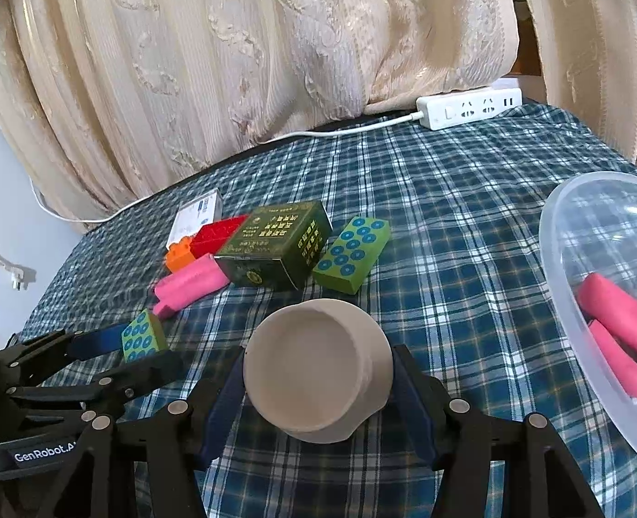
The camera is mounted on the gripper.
### point 275,454 further from lens than point 211,49
Answer yes or no.
no

### Please report the distance between the lens and point 396,501. In inches, please. Tell me briefly.
Estimated at 3.2 inches.

### Tell me how much more distant point 244,307 is than point 340,384. In inches, please. Tell me briefly.
4.1 inches farther.

### Which sits closer to the camera, point 336,230 or point 437,370, in this frame? Answer in a sentence.
Point 437,370 sits closer.

### Between point 275,454 and point 211,49, what's the distance? In inches, please. Tell me briefly.
~21.3 inches

